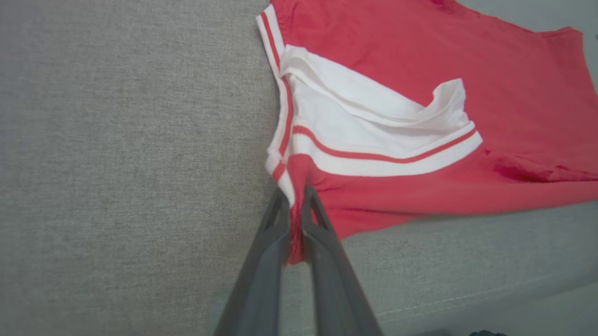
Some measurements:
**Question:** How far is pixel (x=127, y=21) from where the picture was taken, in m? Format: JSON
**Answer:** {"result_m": 0.157}

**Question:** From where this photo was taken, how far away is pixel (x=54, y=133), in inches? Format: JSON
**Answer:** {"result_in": 4.9}

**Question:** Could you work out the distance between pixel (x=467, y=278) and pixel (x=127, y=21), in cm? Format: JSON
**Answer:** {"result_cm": 28.8}

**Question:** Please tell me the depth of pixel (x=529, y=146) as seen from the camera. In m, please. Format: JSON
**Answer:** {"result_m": 0.206}

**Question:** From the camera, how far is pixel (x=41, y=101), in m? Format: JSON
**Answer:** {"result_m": 0.127}

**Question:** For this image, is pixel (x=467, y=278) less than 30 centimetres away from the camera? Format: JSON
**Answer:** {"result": true}

